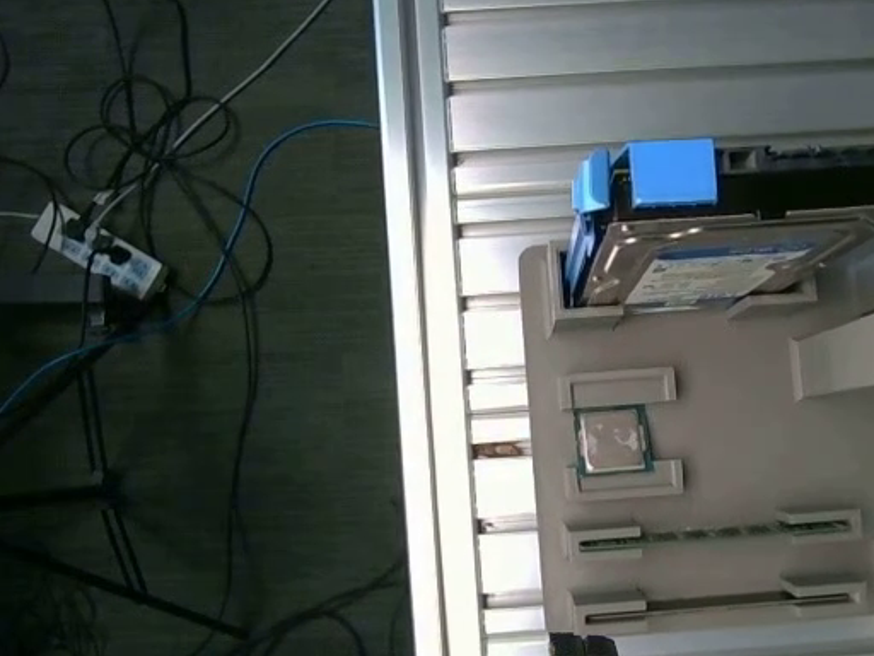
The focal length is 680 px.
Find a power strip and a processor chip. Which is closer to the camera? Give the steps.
Power strip: at (125, 263), depth: about 115.8 cm
Processor chip: at (613, 443), depth: about 34.5 cm
Depths: 34.5 < 115.8
Answer: processor chip
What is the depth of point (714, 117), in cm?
37.0
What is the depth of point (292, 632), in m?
1.18
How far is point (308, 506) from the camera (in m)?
1.18
